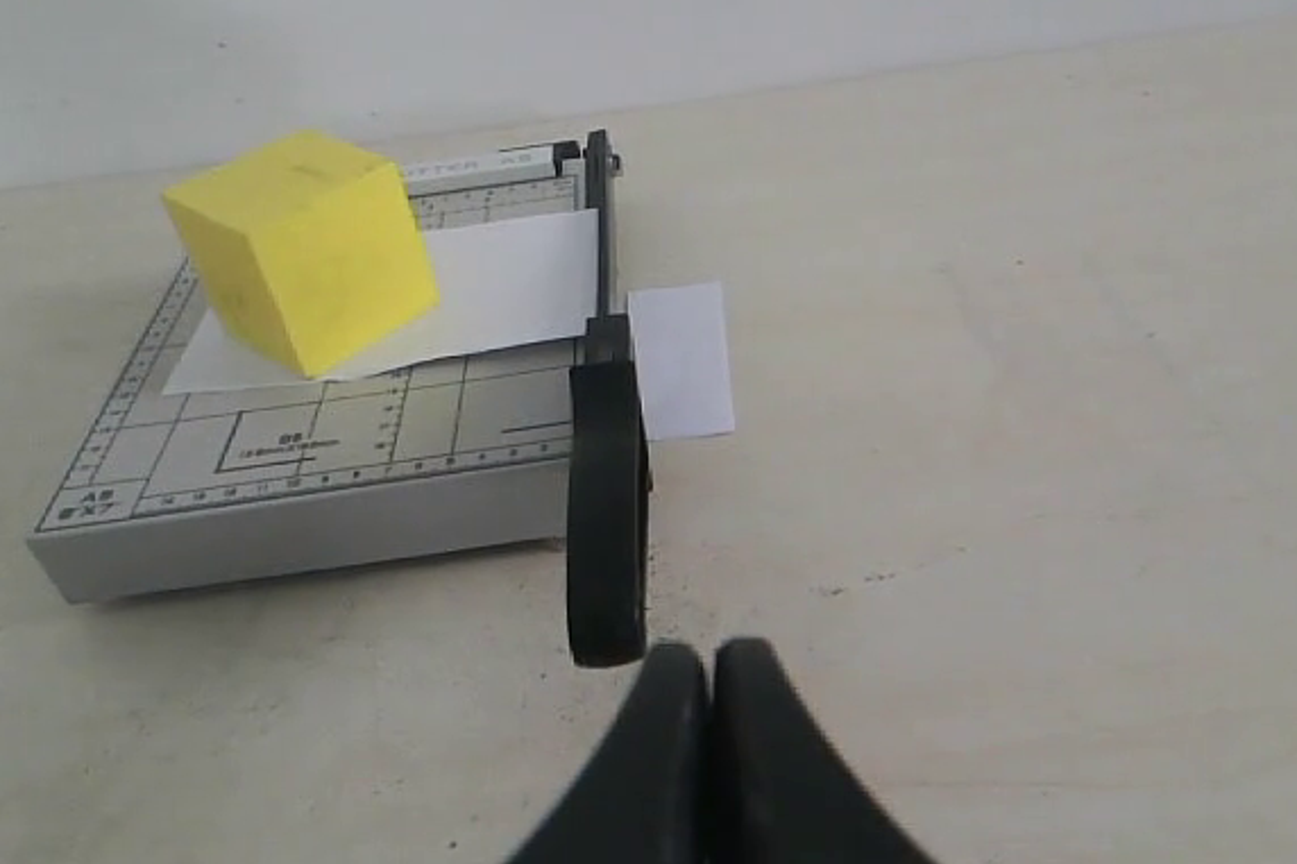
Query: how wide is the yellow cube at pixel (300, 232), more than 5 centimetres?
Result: Yes
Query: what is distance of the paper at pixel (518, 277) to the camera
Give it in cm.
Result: The paper at pixel (518, 277) sits about 44.7 centimetres away.
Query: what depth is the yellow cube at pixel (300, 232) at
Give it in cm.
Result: Around 38.3 centimetres.
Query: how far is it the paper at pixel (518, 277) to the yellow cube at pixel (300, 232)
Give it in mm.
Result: About 90 millimetres, straight-line.
